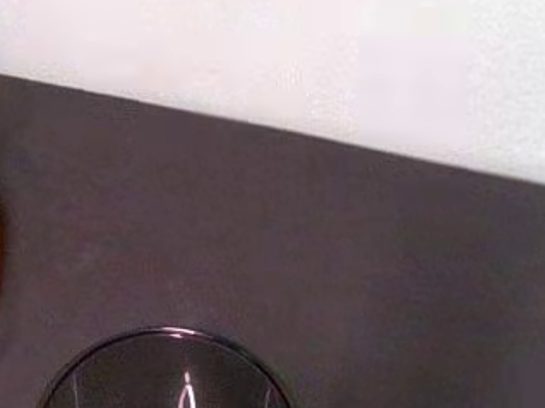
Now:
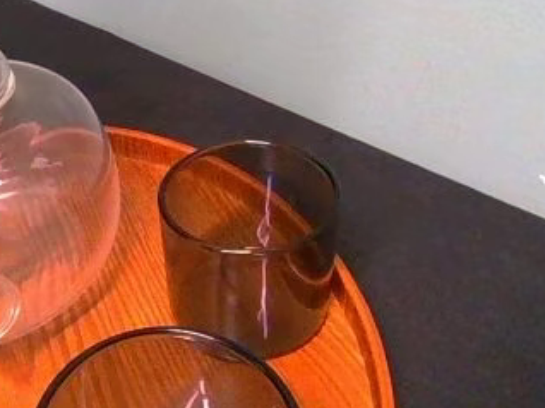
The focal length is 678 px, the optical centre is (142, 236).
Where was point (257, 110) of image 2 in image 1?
out of view
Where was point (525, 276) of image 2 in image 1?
[110, 137]
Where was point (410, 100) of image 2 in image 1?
[29, 35]
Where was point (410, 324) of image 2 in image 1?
[27, 184]
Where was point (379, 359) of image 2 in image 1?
out of view
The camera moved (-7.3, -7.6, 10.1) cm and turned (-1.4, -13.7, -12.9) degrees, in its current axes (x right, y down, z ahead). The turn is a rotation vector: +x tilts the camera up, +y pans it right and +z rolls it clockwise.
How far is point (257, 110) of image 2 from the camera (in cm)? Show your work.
Same point in image 1: out of view, so can't triangulate
Depth: about 40.5 cm
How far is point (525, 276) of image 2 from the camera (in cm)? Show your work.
Same point in image 1: (110, 137)
Lens distortion: small
With the camera's turn undone = (110, 137) rotated by (1.4, 13.7, 12.9) degrees = (298, 132)
Shift in x = 298 - 525 = -227 px
Pixels from centre = 298 - 142 = 156 px
Depth = (focal length * move right - pixels from centre * move ahead) / shift = (678 * (-7.3) - 156 * 10.1) / (-227) = (-4949.4 - 1575.6) / (-227) = -6525 / (-227) = 28.7 cm
